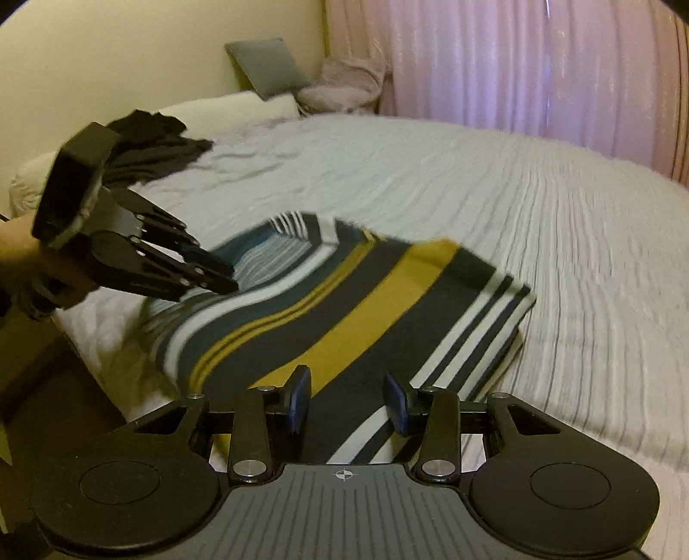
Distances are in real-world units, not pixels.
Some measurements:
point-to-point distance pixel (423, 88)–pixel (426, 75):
0.1 metres
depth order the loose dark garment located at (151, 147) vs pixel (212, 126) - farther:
pixel (212, 126)
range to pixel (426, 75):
1.6 metres
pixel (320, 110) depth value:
1.6 metres
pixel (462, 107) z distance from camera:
1.7 metres
